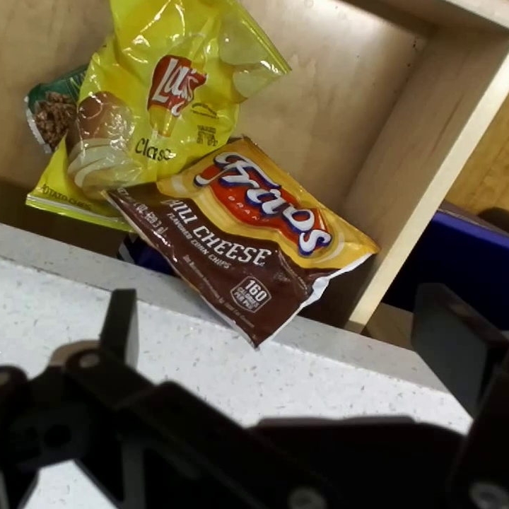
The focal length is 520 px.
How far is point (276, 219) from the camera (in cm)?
31.2
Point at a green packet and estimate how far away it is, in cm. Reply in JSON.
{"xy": [52, 96], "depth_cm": 34.2}
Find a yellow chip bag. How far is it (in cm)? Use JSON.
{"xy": [188, 57], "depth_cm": 30.9}
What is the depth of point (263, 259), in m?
0.292
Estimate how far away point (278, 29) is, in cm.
34.6
